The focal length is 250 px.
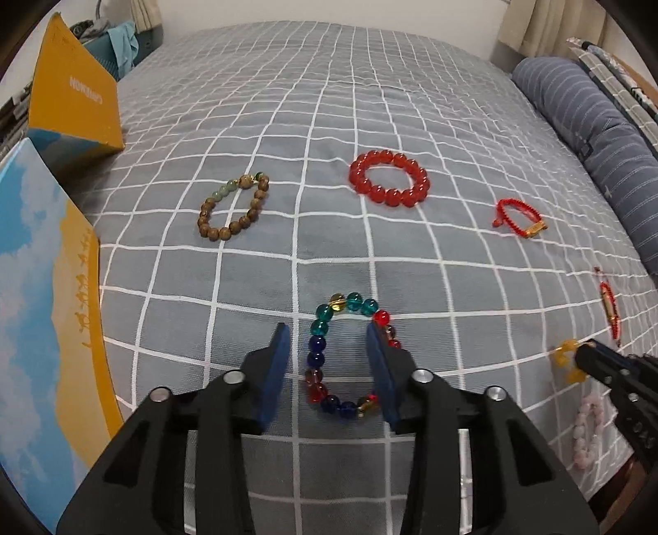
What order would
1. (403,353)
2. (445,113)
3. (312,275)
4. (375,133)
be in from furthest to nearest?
(445,113)
(375,133)
(312,275)
(403,353)

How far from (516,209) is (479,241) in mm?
94

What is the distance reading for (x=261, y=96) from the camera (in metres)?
0.303

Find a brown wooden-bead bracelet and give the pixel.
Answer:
[232,208]

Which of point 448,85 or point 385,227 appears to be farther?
point 448,85

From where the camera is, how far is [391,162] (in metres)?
0.220

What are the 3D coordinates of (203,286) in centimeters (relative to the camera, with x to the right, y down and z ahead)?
(-7.6, 1.0, 14.2)

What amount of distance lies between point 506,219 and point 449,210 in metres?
0.063

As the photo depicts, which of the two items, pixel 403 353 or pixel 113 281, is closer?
pixel 403 353

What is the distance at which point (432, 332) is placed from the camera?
139mm

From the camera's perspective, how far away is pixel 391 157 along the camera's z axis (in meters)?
0.220

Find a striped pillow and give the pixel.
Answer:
(596, 132)

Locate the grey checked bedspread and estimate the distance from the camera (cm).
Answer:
(370, 124), 26.7 cm

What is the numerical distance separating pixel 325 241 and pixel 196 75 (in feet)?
1.901

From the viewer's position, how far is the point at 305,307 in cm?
14.4

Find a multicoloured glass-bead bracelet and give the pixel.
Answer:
[346,354]

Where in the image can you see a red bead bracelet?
(389, 177)

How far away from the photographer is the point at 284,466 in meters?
0.100

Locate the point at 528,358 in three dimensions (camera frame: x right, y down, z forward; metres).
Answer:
(0.146, 0.063, 0.132)

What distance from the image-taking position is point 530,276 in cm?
16.4

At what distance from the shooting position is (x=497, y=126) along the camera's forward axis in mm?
356

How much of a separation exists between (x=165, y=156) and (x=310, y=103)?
202 mm
